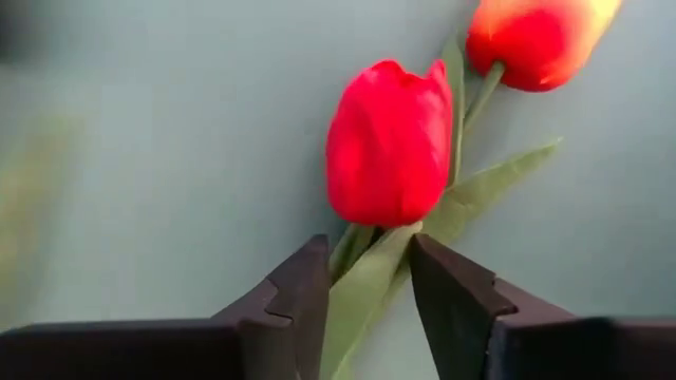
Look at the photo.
Operator: The arm sets a ruler down so it separates the orange flower located at (539, 35) from the red flower located at (388, 143). Which side of the ruler is the red flower located at (388, 143) on in the image, right or left?
Robot: left
Operator: To correct an aim that landed on the red flower located at (388, 143) when the orange flower located at (539, 35) was the target, which way in the image should it move, right or left?
Robot: right
